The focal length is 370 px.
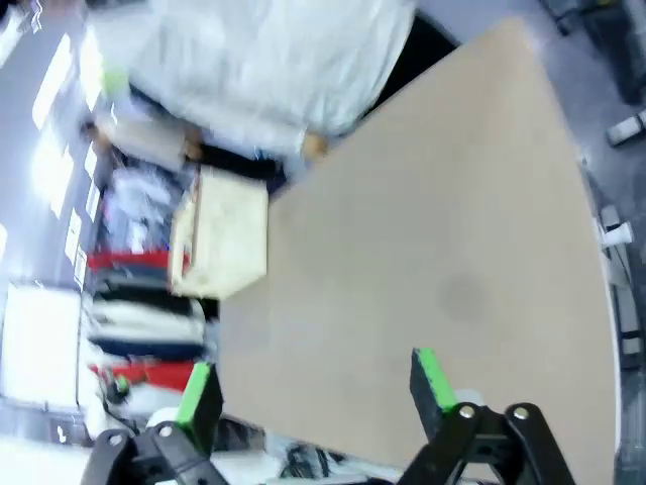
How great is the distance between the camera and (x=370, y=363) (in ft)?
1.846

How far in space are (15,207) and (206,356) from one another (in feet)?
9.574

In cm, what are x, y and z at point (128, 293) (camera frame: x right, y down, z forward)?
(-117.1, 26.3, 196.5)

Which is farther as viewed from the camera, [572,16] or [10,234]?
[10,234]

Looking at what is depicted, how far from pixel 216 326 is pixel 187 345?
0.257 meters

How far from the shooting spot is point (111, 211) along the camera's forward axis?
16.962 ft

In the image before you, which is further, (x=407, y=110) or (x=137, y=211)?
(x=137, y=211)

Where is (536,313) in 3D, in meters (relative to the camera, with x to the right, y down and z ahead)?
(0.233, 0.070, 0.346)

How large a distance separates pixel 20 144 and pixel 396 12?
3.948 metres

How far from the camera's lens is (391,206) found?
0.580 m

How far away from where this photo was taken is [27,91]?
2.530 metres

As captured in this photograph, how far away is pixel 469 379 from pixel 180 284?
891mm

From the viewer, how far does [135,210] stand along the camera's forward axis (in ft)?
16.413

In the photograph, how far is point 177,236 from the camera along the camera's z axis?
1.204 metres

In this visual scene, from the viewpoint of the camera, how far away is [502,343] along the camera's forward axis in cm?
37.6

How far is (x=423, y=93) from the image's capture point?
1.788ft

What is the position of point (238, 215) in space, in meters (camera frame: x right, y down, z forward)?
(-0.227, -0.092, 0.957)

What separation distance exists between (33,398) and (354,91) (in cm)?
292.7

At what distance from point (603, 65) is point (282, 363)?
150.3cm

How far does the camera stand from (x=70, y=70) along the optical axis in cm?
320.0

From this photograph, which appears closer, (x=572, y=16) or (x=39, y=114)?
(x=572, y=16)

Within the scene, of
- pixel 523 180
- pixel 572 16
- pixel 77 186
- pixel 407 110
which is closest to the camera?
pixel 523 180

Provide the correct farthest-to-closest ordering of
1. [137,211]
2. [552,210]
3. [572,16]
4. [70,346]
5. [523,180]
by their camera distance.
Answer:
[137,211] > [70,346] > [572,16] > [523,180] > [552,210]
